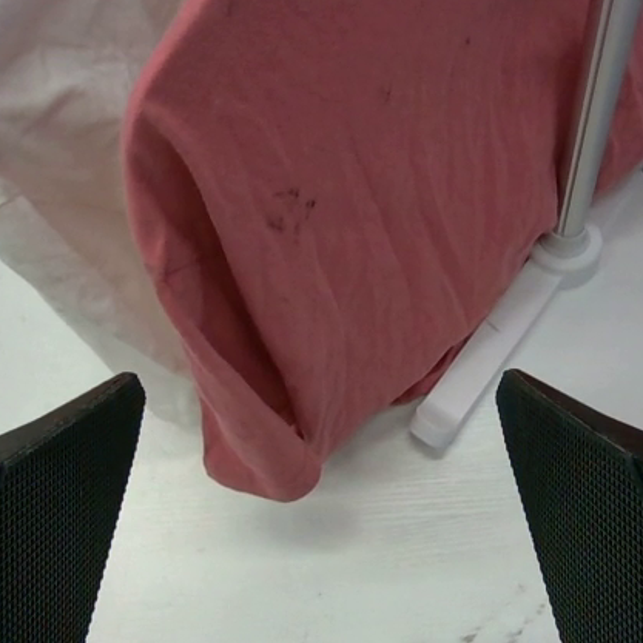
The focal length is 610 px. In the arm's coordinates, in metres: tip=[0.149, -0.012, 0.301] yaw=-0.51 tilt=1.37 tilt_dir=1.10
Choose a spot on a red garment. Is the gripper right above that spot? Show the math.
Red garment: at (352, 110)
Where the gripper would land: (410, 529)
Gap right in the picture ~ 0.004 m
Gap up in the picture ~ 0.128 m
Picture right, in the arm's axes = (cos(yaw), sin(yaw)) = (cos(-0.51), sin(-0.51)) = (0.873, -0.488)
Picture up, in the arm's axes = (-sin(yaw), cos(yaw)) = (0.488, 0.873)
Move = gap right * picture right + gap up * picture up = 0.004 * (0.873, -0.488) + 0.128 * (0.488, 0.873) = (0.066, 0.110) m
New position = tip + move = (0.149, -0.012) + (0.066, 0.110) = (0.215, 0.098) m
Distance to move = sqrt(0.066**2 + 0.110**2) = 0.128 m
Lined up (within 0.02 m)? 0.128 >= 0.02, so no
